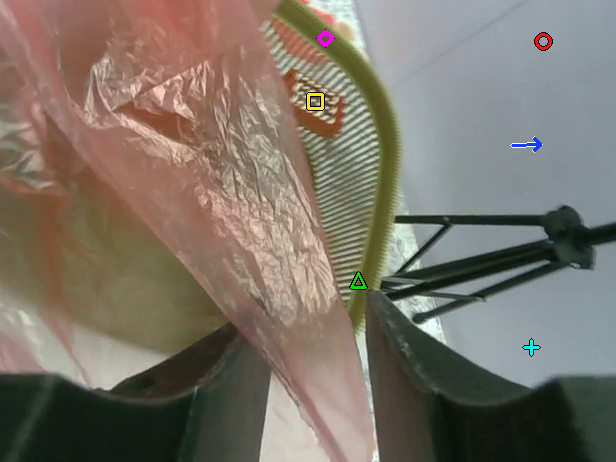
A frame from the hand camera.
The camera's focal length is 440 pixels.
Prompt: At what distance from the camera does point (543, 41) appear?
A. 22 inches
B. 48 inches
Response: A

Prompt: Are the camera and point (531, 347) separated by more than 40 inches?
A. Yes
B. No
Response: B

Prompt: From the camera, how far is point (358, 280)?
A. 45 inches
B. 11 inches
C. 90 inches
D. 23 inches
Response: B

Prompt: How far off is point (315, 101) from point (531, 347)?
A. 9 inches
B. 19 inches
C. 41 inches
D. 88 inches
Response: B

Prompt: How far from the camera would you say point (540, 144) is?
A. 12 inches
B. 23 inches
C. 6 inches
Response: B

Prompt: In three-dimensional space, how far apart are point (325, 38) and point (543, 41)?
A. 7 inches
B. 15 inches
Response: B

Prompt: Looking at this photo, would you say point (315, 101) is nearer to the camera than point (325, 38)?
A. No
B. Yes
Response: A

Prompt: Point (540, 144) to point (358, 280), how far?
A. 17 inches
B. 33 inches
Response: A

